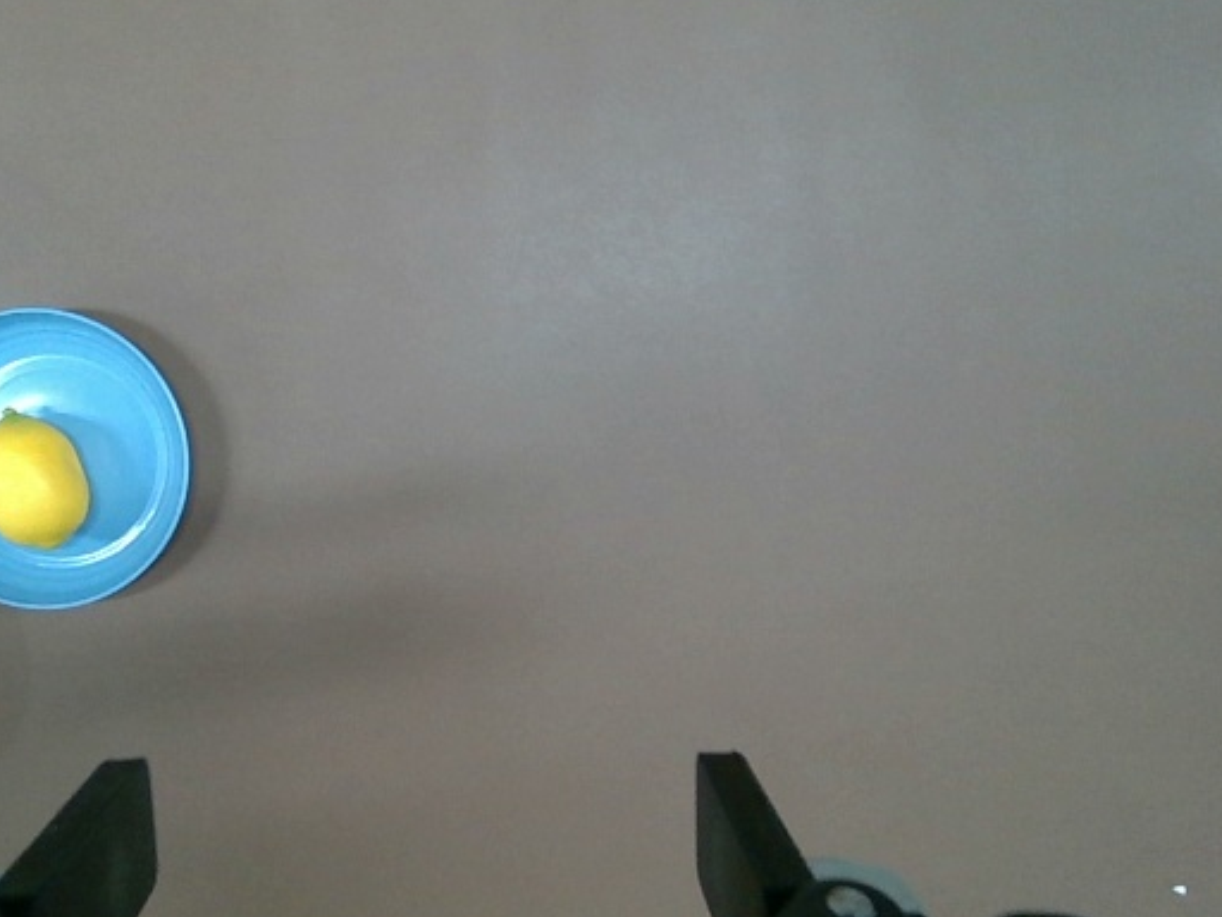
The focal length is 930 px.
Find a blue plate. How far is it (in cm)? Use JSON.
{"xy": [56, 366], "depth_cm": 61.0}
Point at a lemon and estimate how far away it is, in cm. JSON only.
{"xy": [29, 474], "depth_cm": 56.4}
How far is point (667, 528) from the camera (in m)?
0.62
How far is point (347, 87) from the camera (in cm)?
60.3
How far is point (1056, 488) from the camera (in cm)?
62.0
